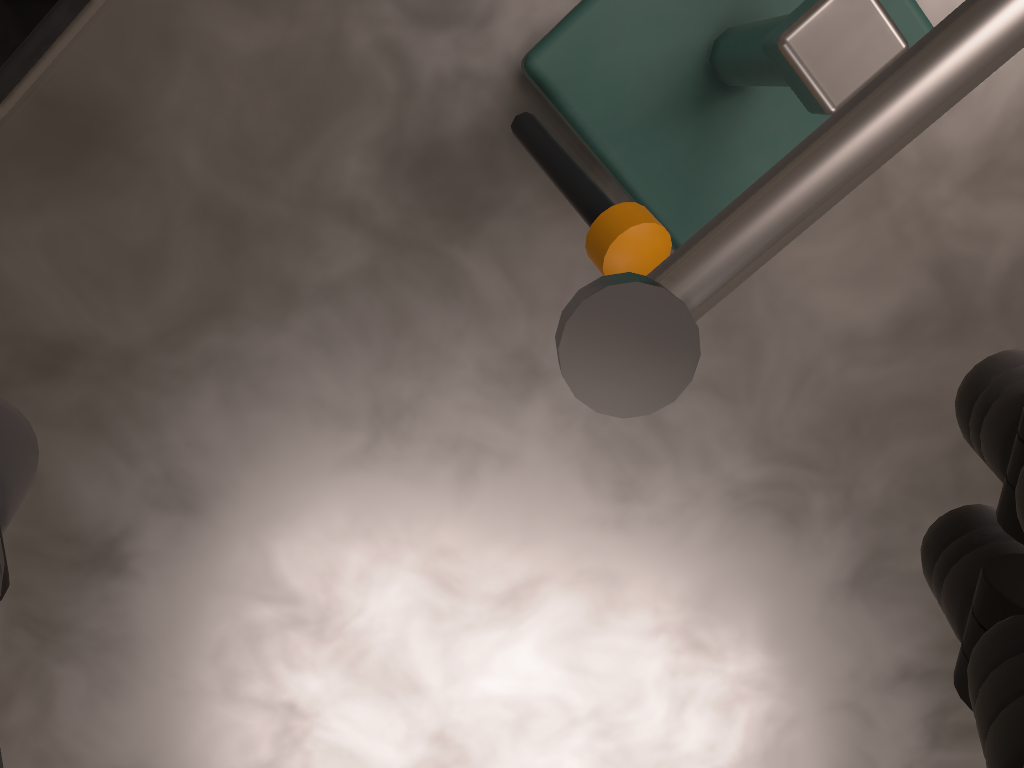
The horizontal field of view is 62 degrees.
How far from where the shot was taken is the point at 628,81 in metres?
0.362

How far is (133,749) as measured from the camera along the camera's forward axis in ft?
1.702

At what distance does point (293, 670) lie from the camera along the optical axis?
0.503 metres

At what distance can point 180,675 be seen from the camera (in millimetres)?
502

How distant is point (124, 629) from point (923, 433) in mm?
459

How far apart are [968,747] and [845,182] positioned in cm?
49.3

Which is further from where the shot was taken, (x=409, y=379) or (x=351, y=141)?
(x=409, y=379)

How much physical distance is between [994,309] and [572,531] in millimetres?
249

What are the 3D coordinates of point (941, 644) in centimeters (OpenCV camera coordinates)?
(25.5, 15.5, 51.0)

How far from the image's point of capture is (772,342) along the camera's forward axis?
0.444 metres

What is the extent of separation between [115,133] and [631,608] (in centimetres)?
36.7

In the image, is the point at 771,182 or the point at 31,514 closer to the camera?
the point at 771,182

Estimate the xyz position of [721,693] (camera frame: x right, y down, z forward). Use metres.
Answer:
(0.126, 0.187, 0.517)

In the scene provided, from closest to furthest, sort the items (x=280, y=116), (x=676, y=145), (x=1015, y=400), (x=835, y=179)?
(x=1015, y=400) < (x=835, y=179) < (x=676, y=145) < (x=280, y=116)

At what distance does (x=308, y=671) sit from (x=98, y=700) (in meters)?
0.126

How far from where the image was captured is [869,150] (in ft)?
0.594

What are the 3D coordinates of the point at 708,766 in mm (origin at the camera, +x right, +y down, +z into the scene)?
(123, 239, 536)

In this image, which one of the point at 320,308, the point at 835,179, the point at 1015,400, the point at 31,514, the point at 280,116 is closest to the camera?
the point at 1015,400

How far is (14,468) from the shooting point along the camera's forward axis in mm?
138

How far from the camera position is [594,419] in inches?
17.95

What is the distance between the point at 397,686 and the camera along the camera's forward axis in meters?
0.509

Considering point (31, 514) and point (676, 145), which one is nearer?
point (676, 145)

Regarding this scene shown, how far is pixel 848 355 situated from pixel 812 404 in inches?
1.24
